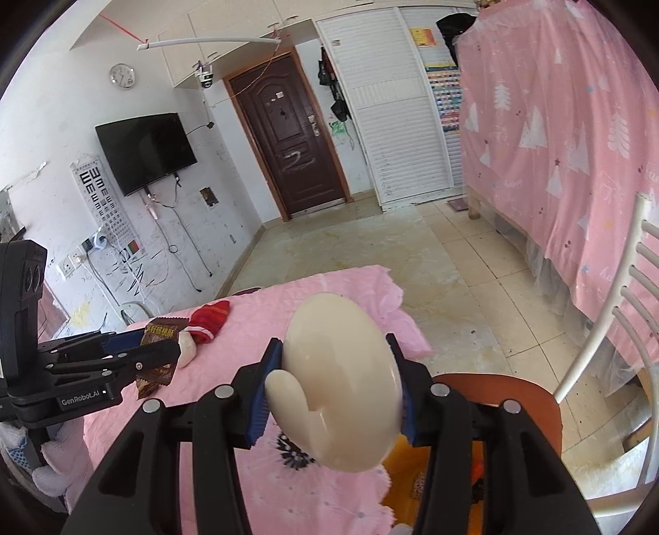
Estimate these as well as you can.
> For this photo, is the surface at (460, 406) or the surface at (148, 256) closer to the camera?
The surface at (460, 406), I think.
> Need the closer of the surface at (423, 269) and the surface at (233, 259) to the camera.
The surface at (423, 269) is in front.
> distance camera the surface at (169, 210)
Roughly 1.55 m from the viewpoint.
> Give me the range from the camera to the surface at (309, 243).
Somewhere near 2.33 m.
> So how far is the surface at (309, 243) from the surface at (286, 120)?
About 1.51 m apart.
